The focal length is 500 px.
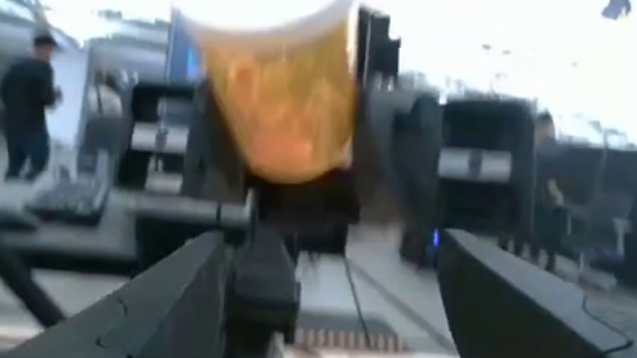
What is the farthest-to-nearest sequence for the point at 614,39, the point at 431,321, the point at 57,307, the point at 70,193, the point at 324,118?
the point at 614,39
the point at 431,321
the point at 70,193
the point at 57,307
the point at 324,118

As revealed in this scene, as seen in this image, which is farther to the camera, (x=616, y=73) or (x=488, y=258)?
(x=616, y=73)

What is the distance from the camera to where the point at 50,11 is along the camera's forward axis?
159.17 inches

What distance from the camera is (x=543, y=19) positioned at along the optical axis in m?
4.512

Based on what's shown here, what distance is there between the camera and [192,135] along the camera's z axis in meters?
0.215

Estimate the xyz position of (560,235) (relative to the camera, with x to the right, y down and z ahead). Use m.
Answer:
(2.231, 0.520, 4.744)

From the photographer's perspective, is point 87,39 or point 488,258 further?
point 87,39

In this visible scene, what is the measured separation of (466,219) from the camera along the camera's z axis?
0.718ft

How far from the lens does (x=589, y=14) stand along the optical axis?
174.70 inches

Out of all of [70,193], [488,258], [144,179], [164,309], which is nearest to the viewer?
[164,309]

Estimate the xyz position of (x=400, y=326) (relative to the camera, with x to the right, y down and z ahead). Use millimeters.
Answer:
(545, 992, 3412)

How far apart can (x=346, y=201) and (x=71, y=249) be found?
795mm

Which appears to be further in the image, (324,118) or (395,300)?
(395,300)

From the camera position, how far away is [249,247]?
54.8 cm

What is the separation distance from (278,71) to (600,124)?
511.7 cm

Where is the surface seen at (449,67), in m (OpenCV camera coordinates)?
(1.196, -1.027, 4.628)

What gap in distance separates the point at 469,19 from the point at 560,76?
957 mm

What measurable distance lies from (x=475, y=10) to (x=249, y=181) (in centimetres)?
484.3

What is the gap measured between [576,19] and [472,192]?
498.4 centimetres

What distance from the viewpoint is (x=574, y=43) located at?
14.797ft

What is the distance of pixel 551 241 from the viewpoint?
15.595 ft

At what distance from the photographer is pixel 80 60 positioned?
13.237ft

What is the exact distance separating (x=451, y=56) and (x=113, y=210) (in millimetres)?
4089
